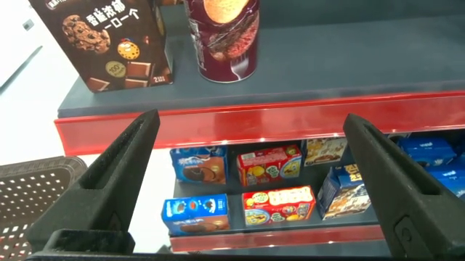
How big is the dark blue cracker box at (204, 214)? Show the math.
True span ≈ 13.6 cm
Opposite edges: (162, 218), (227, 212)
Span in the image = √((227 - 162)² + (218 - 212)²) = 65 px
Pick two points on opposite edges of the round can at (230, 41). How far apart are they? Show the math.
True span ≈ 6.2 cm
Opposite edges: (193, 41), (257, 41)
Span in the image = 257 - 193 = 64 px
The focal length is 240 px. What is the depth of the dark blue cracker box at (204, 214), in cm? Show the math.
Distance from the camera = focal length · true span / span in the image = 240 · 13.6 / 65 = 50.2 cm
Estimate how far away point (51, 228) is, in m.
0.064
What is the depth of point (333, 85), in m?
0.240
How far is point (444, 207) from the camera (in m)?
0.074
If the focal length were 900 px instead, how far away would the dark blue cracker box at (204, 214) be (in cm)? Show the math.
Distance from the camera = focal length · true span / span in the image = 900 · 13.6 / 65 = 188.3 cm
